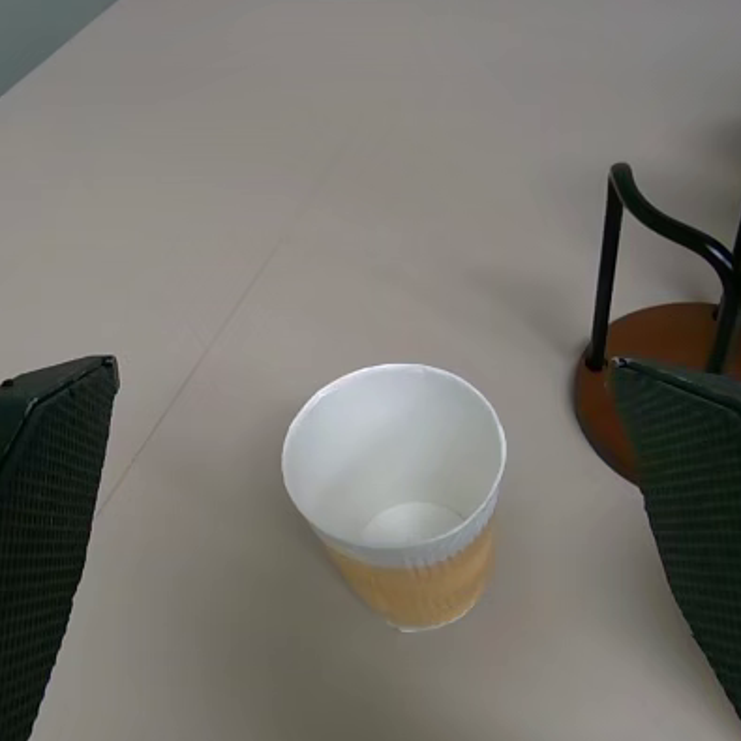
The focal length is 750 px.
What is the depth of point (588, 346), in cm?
33.2
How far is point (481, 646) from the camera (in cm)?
27.2
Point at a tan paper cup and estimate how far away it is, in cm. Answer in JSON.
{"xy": [396, 451], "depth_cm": 27.3}
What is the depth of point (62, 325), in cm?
43.9
